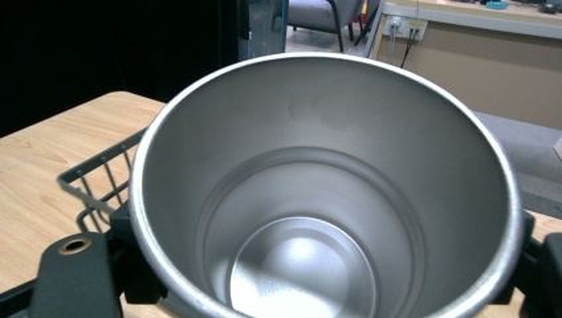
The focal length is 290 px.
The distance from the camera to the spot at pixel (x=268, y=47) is 1.52 m.
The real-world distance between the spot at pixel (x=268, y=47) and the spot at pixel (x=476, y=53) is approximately 0.97 m.
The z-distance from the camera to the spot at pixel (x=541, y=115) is 1.29 m.
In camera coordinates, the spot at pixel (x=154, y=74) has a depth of 1.28 m.
